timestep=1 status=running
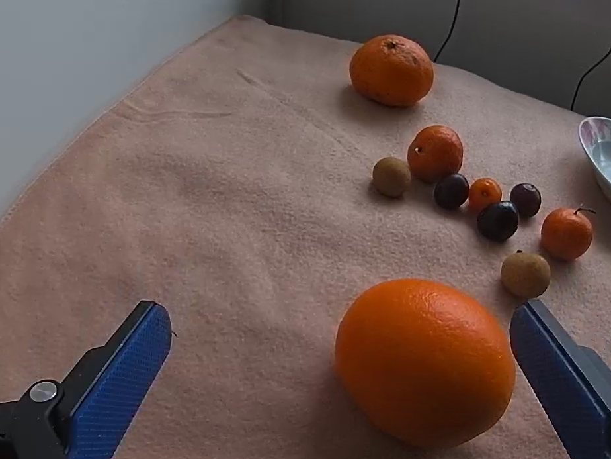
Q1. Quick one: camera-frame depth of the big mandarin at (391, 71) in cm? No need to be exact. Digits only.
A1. 33

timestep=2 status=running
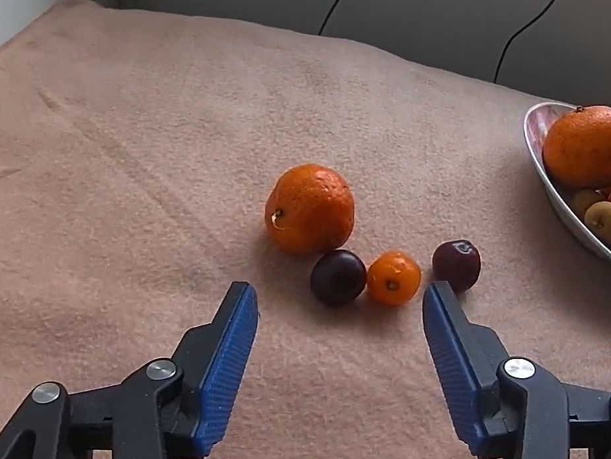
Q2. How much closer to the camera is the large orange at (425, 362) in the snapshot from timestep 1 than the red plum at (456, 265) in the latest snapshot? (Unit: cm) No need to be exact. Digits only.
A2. 6

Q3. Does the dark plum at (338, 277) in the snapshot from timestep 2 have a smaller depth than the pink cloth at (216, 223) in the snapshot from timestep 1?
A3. Yes

